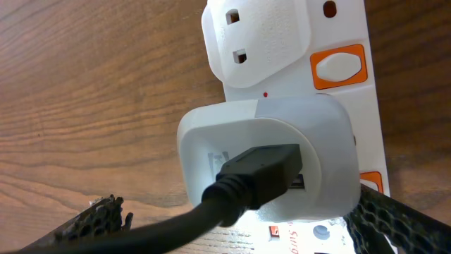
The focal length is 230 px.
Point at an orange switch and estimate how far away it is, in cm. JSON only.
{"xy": [353, 50], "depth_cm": 9.2}
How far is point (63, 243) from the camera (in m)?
0.064
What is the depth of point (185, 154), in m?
0.092
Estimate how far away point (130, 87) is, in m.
0.175
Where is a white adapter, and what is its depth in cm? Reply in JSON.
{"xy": [224, 128], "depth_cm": 8.1}
